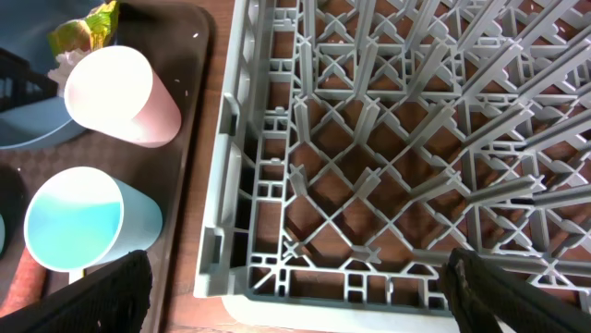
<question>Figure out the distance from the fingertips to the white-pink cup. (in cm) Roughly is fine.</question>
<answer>~25 centimeters</answer>
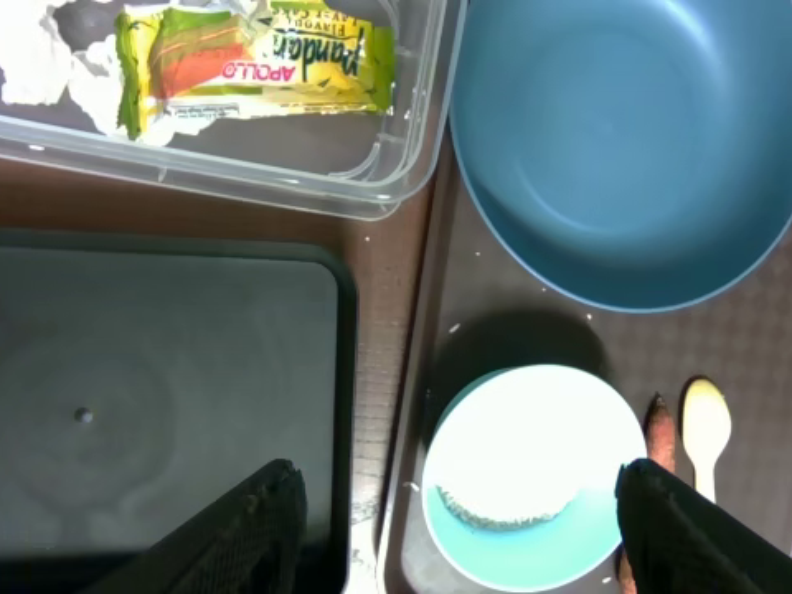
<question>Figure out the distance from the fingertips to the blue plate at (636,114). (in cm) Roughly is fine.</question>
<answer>~28 centimeters</answer>
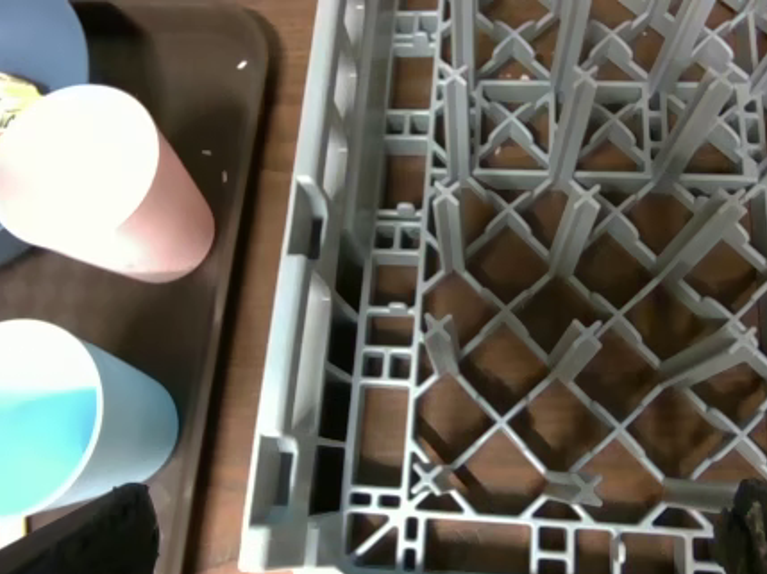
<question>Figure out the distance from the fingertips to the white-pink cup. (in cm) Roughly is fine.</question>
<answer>~25 centimeters</answer>
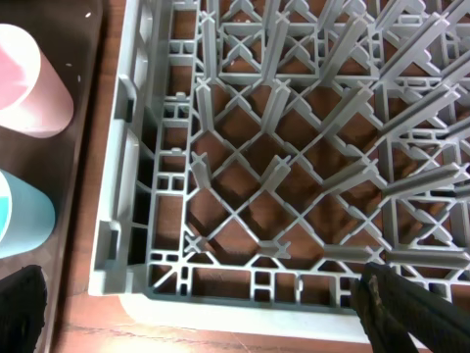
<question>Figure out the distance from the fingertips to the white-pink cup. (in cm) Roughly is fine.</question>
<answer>~21 centimeters</answer>
